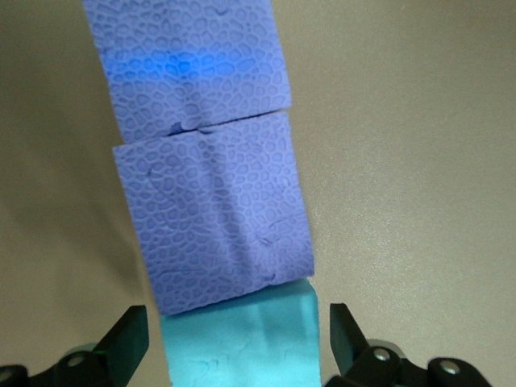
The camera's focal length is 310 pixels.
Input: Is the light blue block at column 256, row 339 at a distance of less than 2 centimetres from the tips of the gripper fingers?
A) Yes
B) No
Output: B
